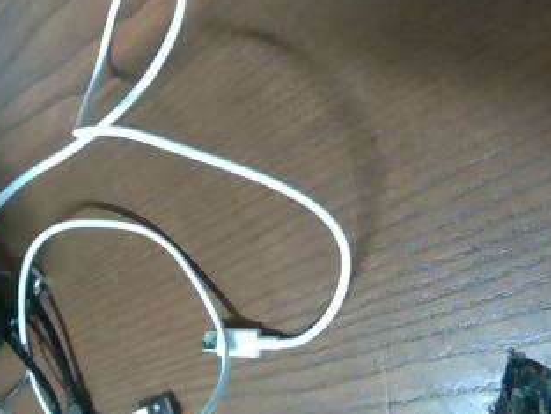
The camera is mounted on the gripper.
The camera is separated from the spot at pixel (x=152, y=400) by 251 mm.
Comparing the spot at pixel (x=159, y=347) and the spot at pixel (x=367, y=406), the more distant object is the spot at pixel (x=159, y=347).
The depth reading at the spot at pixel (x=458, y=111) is 172 mm.
